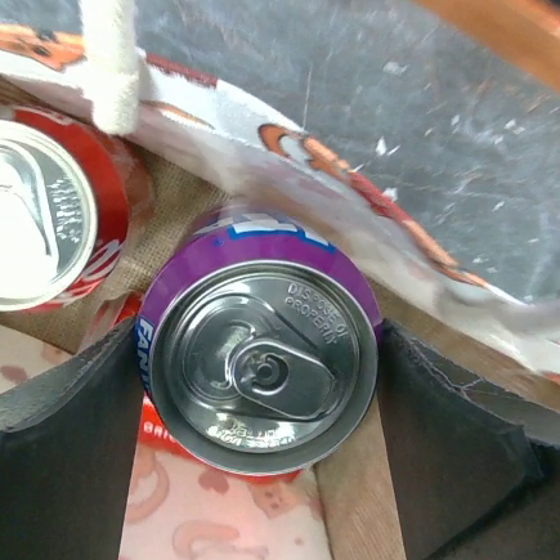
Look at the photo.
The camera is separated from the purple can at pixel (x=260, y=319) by 12.1 centimetres.
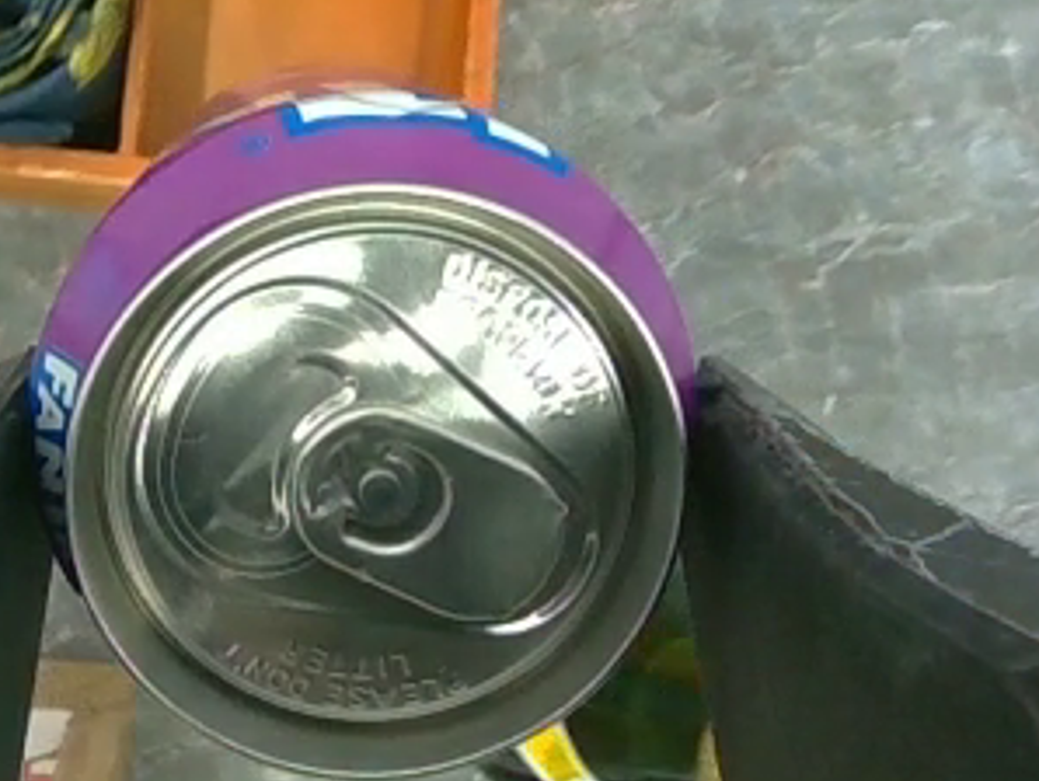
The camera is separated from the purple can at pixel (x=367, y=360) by 12.2 centimetres.
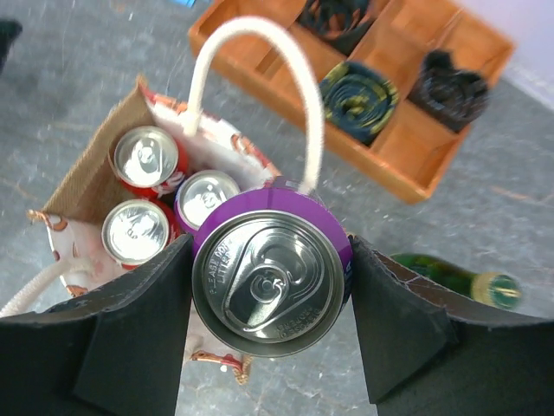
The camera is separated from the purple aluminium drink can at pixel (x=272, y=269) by 11.6 centimetres.
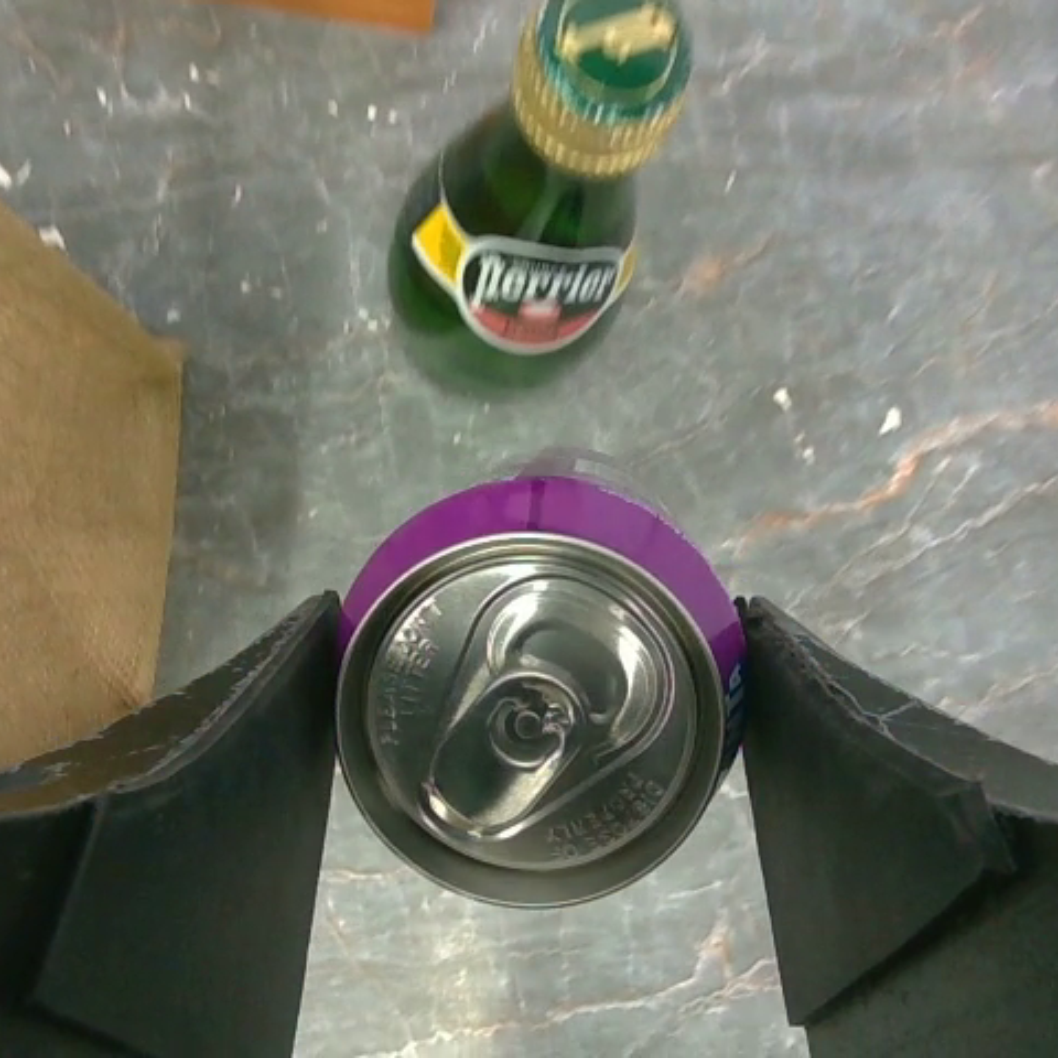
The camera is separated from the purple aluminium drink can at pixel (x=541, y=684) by 11.7 centimetres.
